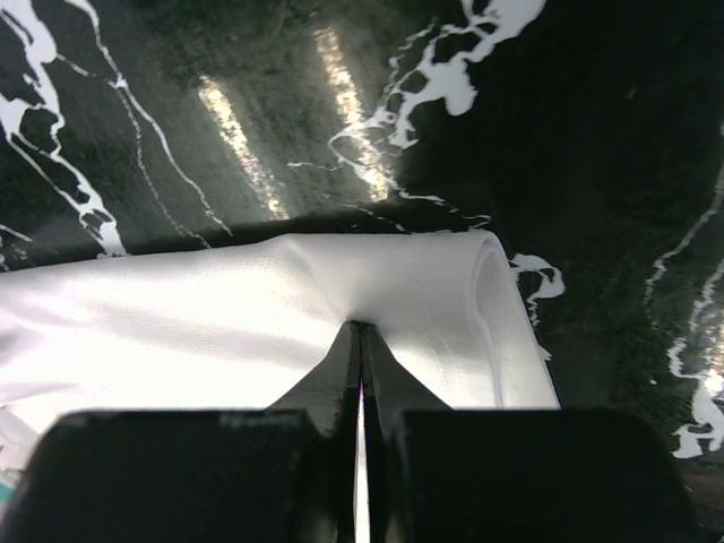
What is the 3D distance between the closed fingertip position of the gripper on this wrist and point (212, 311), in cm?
5.2

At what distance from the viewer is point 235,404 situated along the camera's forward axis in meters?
0.18

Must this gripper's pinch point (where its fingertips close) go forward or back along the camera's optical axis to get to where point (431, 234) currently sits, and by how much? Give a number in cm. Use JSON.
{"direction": "back", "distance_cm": 3.3}

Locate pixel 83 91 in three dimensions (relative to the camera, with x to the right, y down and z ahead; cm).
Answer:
(-7.2, -4.7, 11.2)

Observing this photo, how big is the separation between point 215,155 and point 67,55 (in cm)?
4.0

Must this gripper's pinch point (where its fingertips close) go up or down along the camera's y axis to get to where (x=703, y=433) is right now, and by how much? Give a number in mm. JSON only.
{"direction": "down", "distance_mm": 32}

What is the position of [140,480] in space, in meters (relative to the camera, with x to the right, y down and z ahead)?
(-0.016, 0.015, 0.031)

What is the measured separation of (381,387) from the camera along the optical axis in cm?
9.1

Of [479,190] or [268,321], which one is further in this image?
[268,321]

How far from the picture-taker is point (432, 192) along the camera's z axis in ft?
0.34

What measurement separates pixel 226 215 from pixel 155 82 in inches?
1.54

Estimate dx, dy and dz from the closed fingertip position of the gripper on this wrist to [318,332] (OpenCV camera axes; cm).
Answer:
(-1.4, -0.1, -0.1)

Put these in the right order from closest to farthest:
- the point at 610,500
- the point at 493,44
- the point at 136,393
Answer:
the point at 610,500, the point at 493,44, the point at 136,393

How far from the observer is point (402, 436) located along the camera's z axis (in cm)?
3.5

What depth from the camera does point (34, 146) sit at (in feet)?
0.43

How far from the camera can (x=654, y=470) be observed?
32mm

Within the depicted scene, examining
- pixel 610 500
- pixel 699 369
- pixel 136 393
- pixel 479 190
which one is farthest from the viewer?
pixel 136 393

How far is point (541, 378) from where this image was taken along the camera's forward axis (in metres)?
0.14

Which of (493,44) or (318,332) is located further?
(318,332)

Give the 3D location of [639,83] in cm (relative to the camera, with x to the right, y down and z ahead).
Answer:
(4.8, -3.4, 7.7)

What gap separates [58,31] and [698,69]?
0.13 metres

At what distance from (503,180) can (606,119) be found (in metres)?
0.02

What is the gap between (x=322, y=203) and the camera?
11.6 cm

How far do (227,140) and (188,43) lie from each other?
2.3 centimetres

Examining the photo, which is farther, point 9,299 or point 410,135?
point 9,299

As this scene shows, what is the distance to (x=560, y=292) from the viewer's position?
0.12 metres
